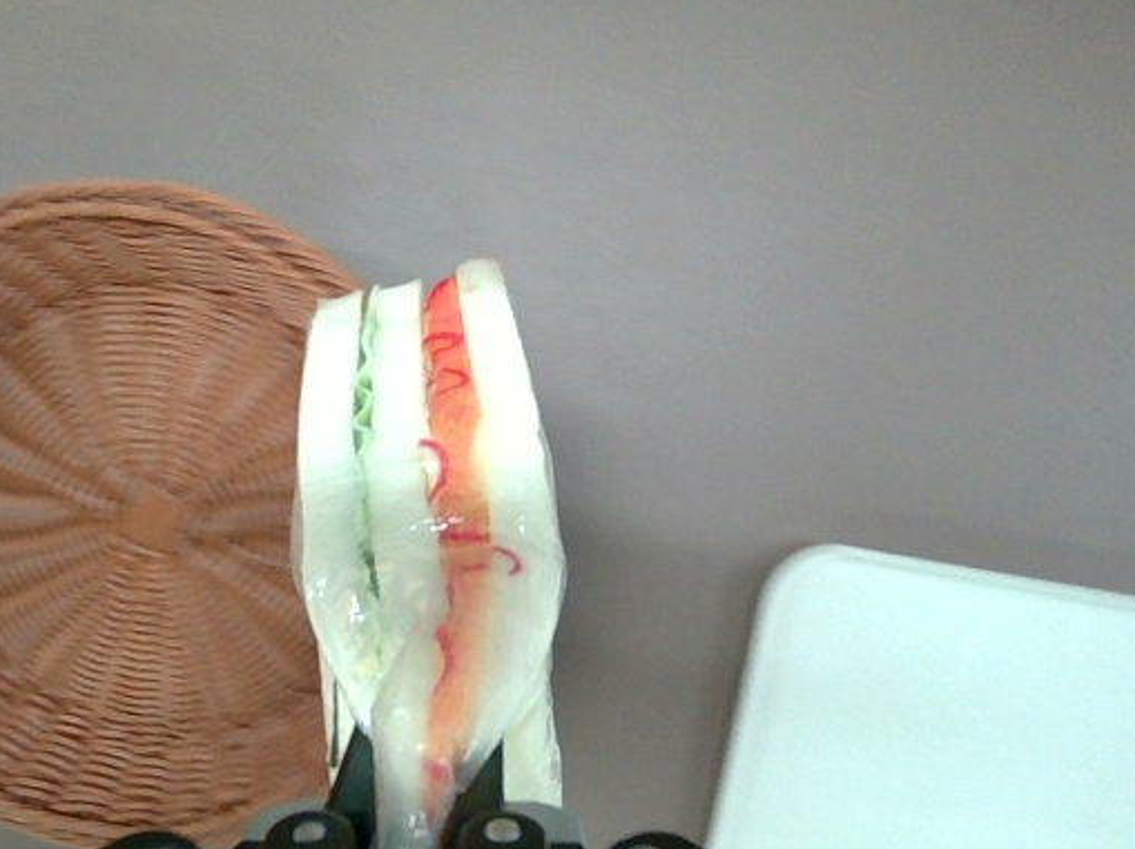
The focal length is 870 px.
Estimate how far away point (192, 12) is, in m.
0.394
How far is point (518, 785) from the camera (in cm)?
14.0
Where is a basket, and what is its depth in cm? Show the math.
Position in the image: (23, 544)
Edge pixels: (45, 836), (86, 182)
Span in pixels = √((86 − 45)² + (836 − 182)²) = 655 px
True span ≈ 28.6 cm
Depth = focal length × true span ÷ span in pixels = 870 × 28.6 ÷ 655 = 38.0 cm
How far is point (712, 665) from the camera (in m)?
0.427
